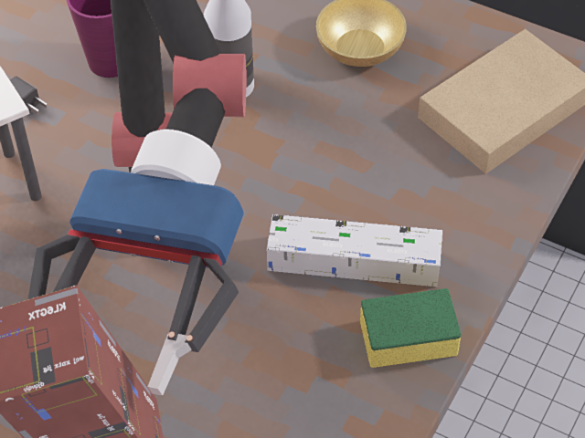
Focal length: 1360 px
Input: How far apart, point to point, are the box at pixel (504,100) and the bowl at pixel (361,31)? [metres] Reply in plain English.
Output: Approximately 0.21 m.
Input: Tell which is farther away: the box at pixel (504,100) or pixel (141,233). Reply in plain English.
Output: That's the box at pixel (504,100).
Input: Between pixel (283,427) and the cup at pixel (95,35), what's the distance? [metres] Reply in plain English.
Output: Looks like 0.51 m.
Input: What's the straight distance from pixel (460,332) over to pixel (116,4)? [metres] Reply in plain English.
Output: 0.45 m or so.
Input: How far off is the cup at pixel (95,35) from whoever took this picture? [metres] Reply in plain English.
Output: Roughly 1.52 m.
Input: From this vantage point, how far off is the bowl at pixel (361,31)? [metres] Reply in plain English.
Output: It's about 1.63 m away.
